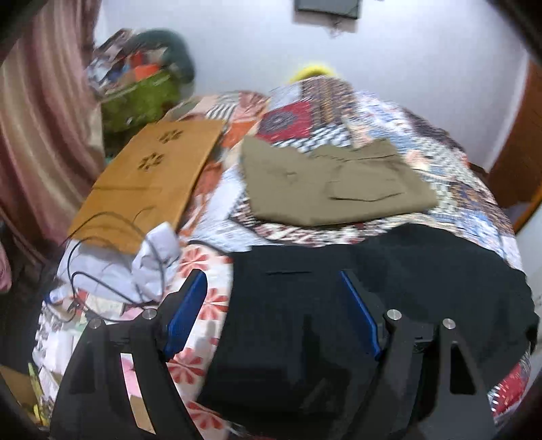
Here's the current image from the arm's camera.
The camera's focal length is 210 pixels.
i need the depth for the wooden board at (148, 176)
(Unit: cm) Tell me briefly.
In this image, the depth of the wooden board at (148, 176) is roughly 44.4 centimetres.

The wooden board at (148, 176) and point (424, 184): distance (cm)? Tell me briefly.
A string stretched from the wooden board at (148, 176) to point (424, 184) would measure 59.2 centimetres.

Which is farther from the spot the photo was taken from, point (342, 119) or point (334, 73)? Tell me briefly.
For point (342, 119) versus point (334, 73), the deeper object is point (334, 73).

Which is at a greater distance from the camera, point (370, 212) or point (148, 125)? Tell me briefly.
Depth comparison of point (370, 212) and point (148, 125): the farther is point (148, 125).

